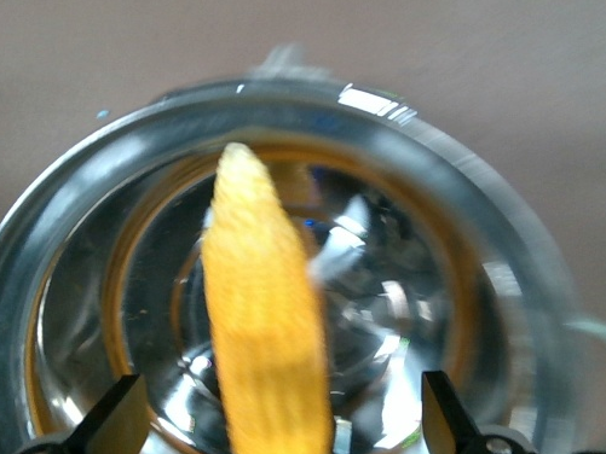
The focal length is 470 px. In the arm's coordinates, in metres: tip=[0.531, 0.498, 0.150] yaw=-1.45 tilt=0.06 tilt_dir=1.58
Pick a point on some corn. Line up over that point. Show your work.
Corn: at (267, 325)
Going straight down, the gripper lands at: (294, 349)
Error right in the picture ~ -0.010 m
Error up in the picture ~ 0.011 m
Picture right, in the arm's axes = (cos(yaw), sin(yaw)) = (cos(-1.45), sin(-1.45)) = (0.121, -0.993)
Picture up, in the arm's axes = (-sin(yaw), cos(yaw)) = (0.993, 0.121)
Move = error right * picture right + error up * picture up = -0.010 * (0.121, -0.993) + 0.011 * (0.993, 0.121) = (0.010, 0.011) m
New position = tip + move = (0.531, 0.498) + (0.010, 0.011) = (0.541, 0.509) m
Length of the move = sqrt(0.010**2 + 0.011**2) = 0.015 m
Lined up to begin with (within 0.02 m)? 0.015 < 0.02, so yes
